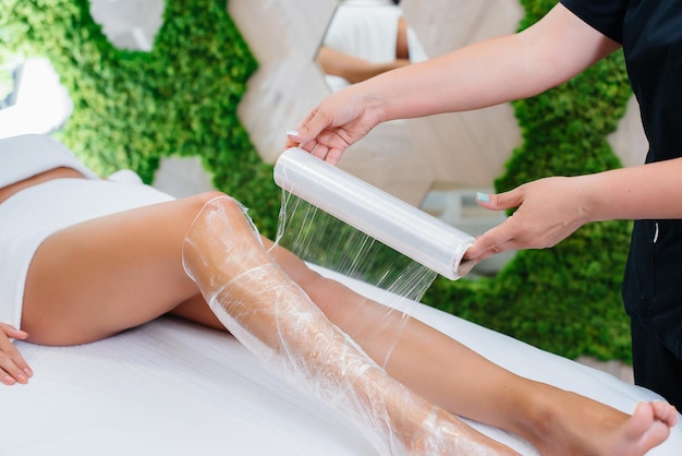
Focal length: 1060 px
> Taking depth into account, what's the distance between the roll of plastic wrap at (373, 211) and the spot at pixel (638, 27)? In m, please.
0.43 m.
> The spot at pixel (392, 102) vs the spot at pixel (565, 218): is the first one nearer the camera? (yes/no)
No.
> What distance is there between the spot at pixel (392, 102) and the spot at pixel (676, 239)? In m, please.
0.44 m.
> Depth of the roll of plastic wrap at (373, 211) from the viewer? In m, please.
1.35 m.
